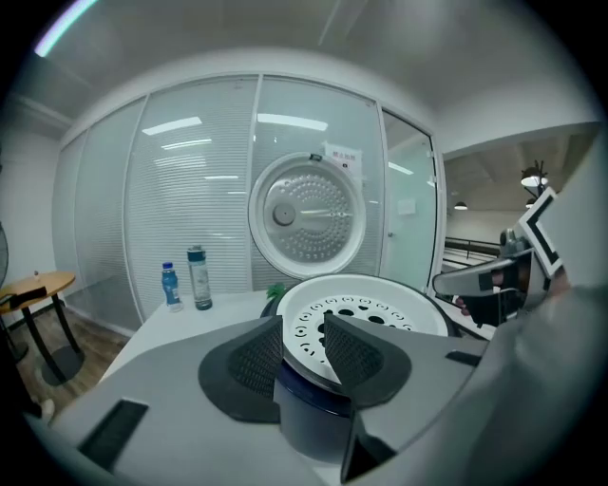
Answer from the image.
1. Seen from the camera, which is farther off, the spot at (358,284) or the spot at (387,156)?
the spot at (387,156)
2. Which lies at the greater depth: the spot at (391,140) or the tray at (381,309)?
the spot at (391,140)
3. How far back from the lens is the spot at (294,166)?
around 269 mm
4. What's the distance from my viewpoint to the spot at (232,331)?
around 74 mm
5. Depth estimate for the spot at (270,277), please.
around 1000 mm
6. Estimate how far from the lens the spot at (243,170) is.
around 856 mm
